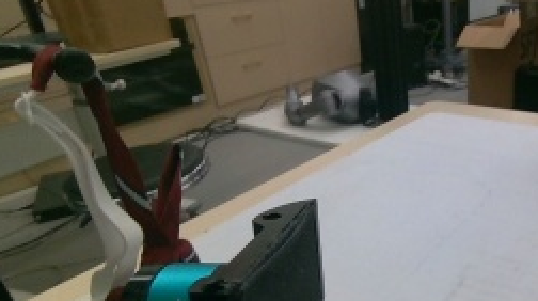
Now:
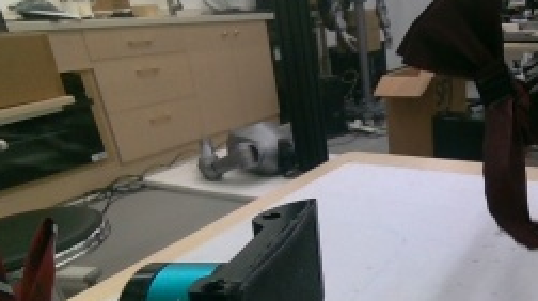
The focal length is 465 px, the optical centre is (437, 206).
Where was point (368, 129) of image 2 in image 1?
[447, 81]
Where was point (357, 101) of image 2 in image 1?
[437, 52]
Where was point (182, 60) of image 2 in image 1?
[273, 7]
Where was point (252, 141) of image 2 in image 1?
[335, 89]
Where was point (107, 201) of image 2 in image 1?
[205, 141]
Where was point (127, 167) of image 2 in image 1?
[222, 109]
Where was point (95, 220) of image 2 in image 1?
[197, 157]
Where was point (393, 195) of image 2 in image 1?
[479, 146]
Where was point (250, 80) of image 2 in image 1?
[335, 27]
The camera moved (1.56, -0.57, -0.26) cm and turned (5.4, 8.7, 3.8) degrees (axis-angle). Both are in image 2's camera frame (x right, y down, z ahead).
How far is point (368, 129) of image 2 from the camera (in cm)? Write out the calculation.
Same point in image 1: (447, 81)
Lens distortion: small
With the camera's turn undone = (447, 81) rotated by (-5.4, -8.7, -3.8) degrees = (370, 128)
Disparity in x = 370 − 368 = 2 px, too small to triangulate
Depth ≈ 346.5 cm
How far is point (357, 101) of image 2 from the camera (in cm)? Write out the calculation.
Same point in image 1: (437, 52)
Lens distortion: small
With the camera's turn undone = (437, 52) rotated by (-5.4, -8.7, -3.8) degrees = (358, 100)
Disparity in x = 358 − 357 = 1 px, too small to triangulate
Depth ≈ 382.1 cm
